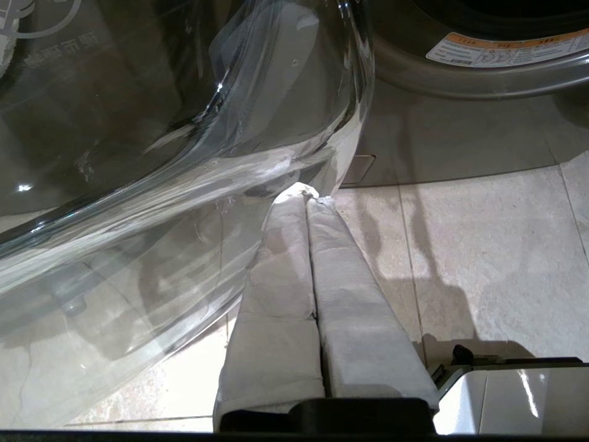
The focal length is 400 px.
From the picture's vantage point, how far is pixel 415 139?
595 mm

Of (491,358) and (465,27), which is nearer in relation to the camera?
(465,27)

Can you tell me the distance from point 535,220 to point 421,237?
227 mm

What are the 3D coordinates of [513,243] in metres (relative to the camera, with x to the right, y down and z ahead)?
(0.404, 0.042, 0.765)

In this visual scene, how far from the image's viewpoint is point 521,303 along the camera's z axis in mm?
728

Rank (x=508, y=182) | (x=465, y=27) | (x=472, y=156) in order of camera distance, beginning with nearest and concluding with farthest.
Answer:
1. (x=465, y=27)
2. (x=472, y=156)
3. (x=508, y=182)

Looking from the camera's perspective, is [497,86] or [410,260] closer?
[497,86]

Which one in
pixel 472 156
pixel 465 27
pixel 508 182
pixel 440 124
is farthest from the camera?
pixel 508 182

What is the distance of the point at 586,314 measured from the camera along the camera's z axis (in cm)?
73.1

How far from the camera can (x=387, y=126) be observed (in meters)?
0.55

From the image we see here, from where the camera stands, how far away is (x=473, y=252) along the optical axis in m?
0.75

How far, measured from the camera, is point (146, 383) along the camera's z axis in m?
0.63

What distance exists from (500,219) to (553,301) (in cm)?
17.0

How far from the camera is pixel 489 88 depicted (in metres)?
0.50

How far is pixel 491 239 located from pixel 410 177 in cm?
19.3

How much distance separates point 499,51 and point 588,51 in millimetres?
111

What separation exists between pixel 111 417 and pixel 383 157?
0.60m

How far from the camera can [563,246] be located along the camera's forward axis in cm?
77.0

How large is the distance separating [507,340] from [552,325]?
8.9 centimetres

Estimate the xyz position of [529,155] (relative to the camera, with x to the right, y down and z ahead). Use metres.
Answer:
(0.410, -0.116, 0.724)

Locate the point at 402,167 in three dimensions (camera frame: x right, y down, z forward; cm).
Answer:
(18.0, -9.1, 69.1)

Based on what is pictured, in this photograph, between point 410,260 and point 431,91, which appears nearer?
point 431,91

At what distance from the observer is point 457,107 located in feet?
1.71
